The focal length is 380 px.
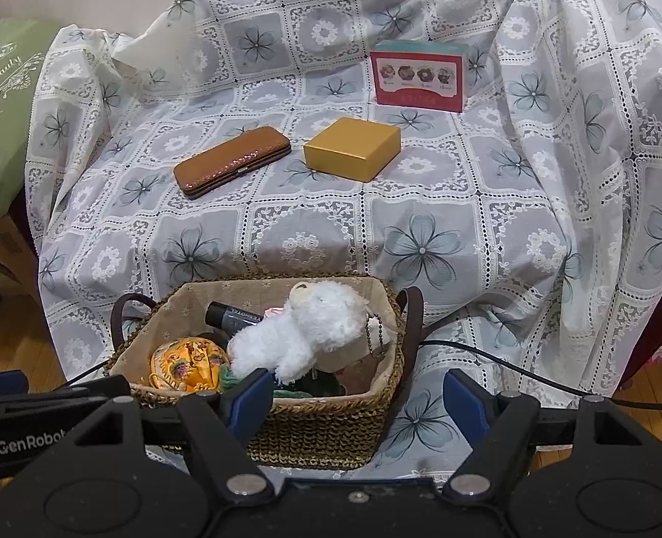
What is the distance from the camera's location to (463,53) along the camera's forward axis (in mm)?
445

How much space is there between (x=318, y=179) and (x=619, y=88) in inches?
12.80

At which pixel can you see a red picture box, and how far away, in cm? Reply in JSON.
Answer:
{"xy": [417, 79], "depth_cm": 50.1}

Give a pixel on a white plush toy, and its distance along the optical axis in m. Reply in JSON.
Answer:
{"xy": [311, 327], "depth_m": 0.249}

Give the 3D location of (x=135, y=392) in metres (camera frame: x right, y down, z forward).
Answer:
(-0.147, 0.089, 0.246)

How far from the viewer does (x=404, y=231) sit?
14.12 inches

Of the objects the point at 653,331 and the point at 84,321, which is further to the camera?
the point at 84,321

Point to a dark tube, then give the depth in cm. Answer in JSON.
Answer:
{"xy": [230, 316], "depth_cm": 38.0}

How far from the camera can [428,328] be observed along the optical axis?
1.221 feet

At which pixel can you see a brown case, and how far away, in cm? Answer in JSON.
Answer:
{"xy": [230, 161], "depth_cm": 45.3}

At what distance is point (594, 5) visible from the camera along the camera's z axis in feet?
0.89

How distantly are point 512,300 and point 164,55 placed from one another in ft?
2.33

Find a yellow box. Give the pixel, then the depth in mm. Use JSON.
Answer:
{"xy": [351, 148], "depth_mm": 407}

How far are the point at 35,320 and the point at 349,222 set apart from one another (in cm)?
142.9

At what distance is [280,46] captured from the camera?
581 millimetres

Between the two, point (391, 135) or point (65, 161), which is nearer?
point (391, 135)

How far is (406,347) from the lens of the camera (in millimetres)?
267

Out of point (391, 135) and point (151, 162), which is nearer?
point (391, 135)

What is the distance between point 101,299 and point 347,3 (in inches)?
22.87

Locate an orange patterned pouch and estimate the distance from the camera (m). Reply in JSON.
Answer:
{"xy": [188, 357], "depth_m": 0.308}

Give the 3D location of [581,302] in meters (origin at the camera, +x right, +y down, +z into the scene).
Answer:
(0.245, 0.032, 0.316)

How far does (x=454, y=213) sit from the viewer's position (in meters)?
0.36

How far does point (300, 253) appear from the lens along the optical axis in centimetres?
37.5
